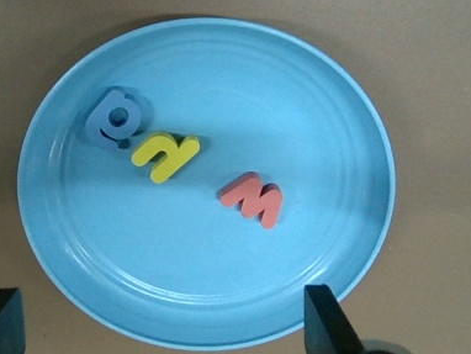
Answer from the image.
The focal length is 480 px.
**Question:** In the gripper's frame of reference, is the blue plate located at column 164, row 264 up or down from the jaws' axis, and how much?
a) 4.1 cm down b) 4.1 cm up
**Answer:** a

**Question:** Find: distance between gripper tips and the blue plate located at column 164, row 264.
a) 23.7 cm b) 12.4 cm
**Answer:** b

